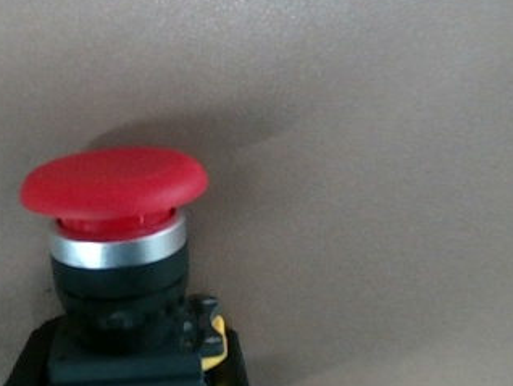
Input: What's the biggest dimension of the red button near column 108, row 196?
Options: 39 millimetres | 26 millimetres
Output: 39 millimetres
